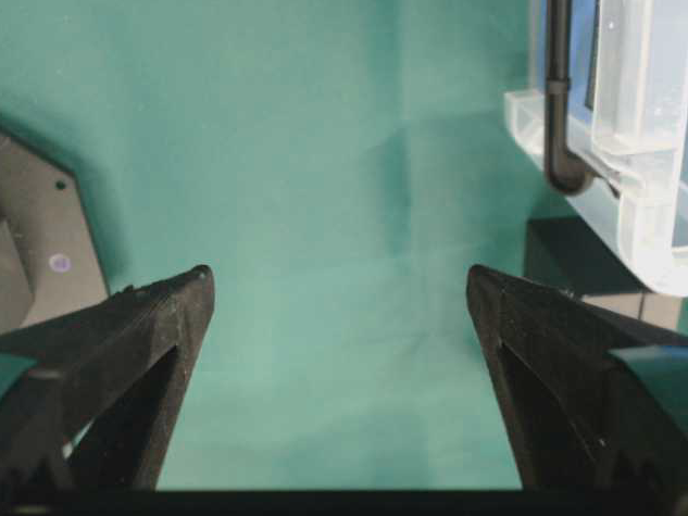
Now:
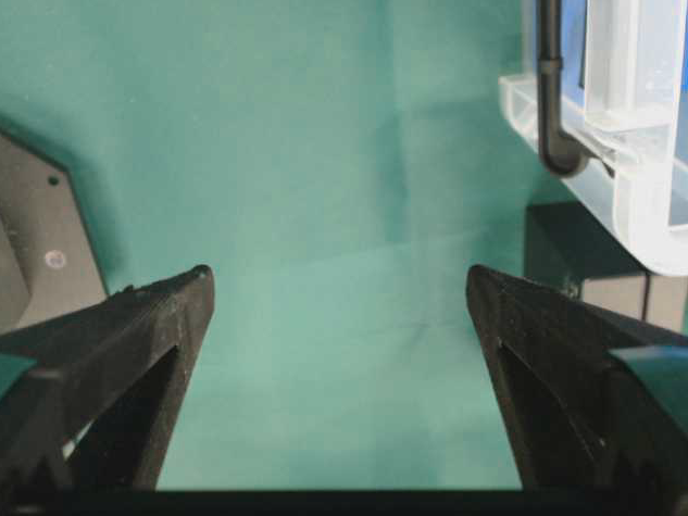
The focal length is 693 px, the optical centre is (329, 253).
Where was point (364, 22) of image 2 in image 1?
[373, 35]
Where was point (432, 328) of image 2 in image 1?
[430, 338]
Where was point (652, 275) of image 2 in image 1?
[649, 293]
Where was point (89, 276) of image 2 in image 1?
[93, 279]
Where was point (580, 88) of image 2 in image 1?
[589, 110]
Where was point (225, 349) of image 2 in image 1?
[225, 354]
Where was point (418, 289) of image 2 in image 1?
[418, 299]
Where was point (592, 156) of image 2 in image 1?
[597, 176]
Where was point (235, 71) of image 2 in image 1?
[244, 79]
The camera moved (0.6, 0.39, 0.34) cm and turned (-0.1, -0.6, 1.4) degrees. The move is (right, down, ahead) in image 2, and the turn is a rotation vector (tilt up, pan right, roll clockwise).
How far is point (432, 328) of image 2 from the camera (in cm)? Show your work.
In image 1: (430, 338)
Lens distortion: small
Without the rotation = (430, 338) rotated by (0.1, 0.6, -1.4) degrees = (439, 334)
Shift in x = 439 - 432 = 7 px, too small to triangulate
Depth by eye ~ 44.6 cm
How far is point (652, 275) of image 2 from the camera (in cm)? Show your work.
In image 1: (649, 293)
Lens distortion: small
Without the rotation = (649, 293) rotated by (0.1, 0.6, -1.4) degrees = (659, 284)
Shift in y = 284 - 275 = 9 px, too small to triangulate
Depth by eye ~ 33.6 cm
